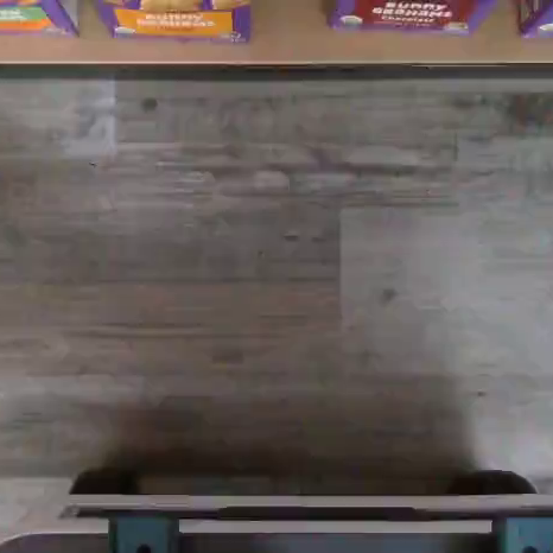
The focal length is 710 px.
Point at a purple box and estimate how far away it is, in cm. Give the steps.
Pixel: (221, 20)
Opposite edges: (105, 21), (250, 21)
Apparent size = 250 - 105 = 145 px
Actual size ≈ 13.6 cm
Depth = focal length * actual size / apparent size = 710 * 13.6 / 145 = 66.6 cm
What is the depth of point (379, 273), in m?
0.785
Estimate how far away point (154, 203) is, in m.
0.790
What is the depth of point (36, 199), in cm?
79.4
